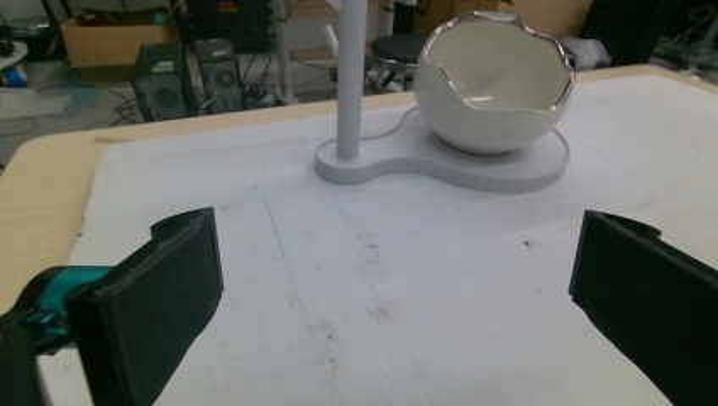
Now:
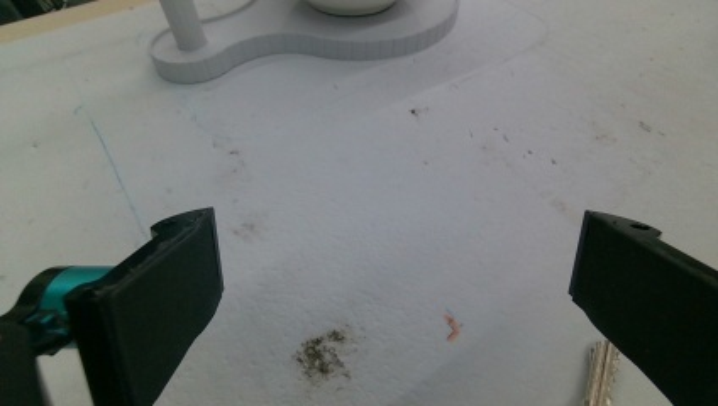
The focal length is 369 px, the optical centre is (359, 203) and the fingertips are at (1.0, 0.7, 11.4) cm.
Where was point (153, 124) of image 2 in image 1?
[309, 210]
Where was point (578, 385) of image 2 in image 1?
out of view
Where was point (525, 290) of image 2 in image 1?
out of view
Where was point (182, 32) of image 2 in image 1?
[343, 144]
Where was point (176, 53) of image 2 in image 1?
[336, 159]
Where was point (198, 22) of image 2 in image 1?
[358, 139]
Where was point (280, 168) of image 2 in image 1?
[410, 267]
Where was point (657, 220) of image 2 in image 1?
out of view
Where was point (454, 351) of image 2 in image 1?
out of view
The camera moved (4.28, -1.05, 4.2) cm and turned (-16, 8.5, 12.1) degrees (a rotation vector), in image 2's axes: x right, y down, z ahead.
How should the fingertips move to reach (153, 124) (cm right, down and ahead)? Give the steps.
Match in image 1: (309, 210)
Lens distortion: small
Corrected for the turn = (309, 210) rotated by (16, -8.5, -12.1) degrees = (241, 121)
Parallax in x = 241 - 153 = 88 px
Pixels from centre = 241 - 359 = -118 px
Depth = (focal length * move right - pixels from centre * move ahead) / parallax = (369 * 4.28 - (-118) * 4.2) / 88 = (1579.32 - (-495.6)) / 88 = 2074.92 / 88 = 23.6 cm
Right of the camera = (x - centre x) * depth / focal length = (153 - 359) * 23.6 / 369 = -13.2 cm
Down from the camera = (y - centre y) * depth / focal length = (124 - 203) * 23.6 / 369 = -5.1 cm
Offset = (right, down, depth) - fingertips = (-13.2, -5.1, 23.6) - (1.0, 0.7, 11.4) = (-14.2, -5.8, 12.2) cm
Between the fingers? no
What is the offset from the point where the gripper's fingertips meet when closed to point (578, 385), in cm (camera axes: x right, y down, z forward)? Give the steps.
Match in image 1: out of view, so can't triangulate
Estimated depth ~ 14.4 cm
Right of the camera ~ 8.7 cm
Down from the camera ~ 7.2 cm
Offset = (right, down, depth) - fingertips = (8.7, 7.2, 14.4) - (1.0, 0.7, 11.4) = (7.7, 6.5, 3.0) cm
Between the fingers? no
